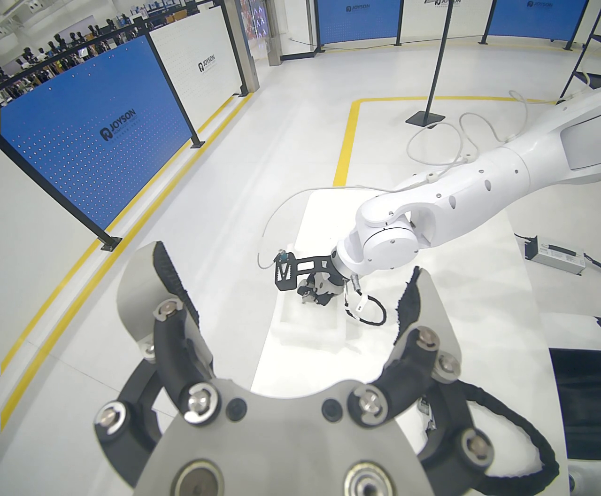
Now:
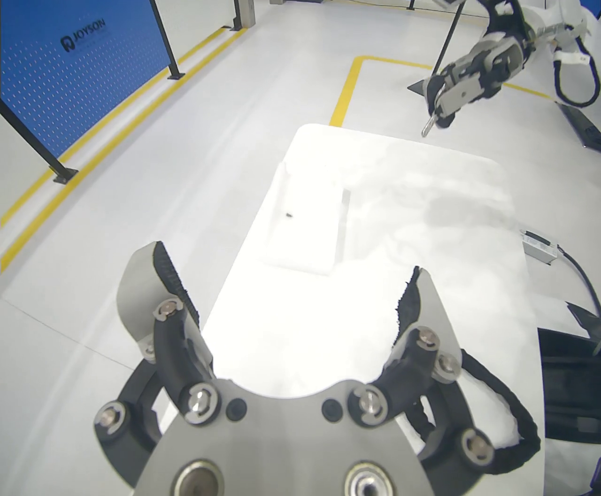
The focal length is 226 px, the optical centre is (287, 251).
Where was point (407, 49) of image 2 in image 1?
[400, 84]
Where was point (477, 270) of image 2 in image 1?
[488, 309]
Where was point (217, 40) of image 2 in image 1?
[229, 107]
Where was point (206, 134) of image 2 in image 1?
[229, 192]
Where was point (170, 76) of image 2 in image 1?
[192, 145]
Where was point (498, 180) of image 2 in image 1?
[498, 217]
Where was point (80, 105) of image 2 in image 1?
[120, 183]
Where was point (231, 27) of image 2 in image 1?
[239, 94]
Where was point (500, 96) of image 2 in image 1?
[499, 111]
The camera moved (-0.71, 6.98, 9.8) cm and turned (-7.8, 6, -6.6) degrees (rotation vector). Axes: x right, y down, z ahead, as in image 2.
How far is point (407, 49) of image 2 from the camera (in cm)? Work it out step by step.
In image 1: (400, 84)
Lens distortion: too large to triangulate
Estimated depth ≈ 247.4 cm
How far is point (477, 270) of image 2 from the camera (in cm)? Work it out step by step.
In image 1: (488, 309)
Lens distortion: too large to triangulate
Estimated depth ≈ 44.4 cm
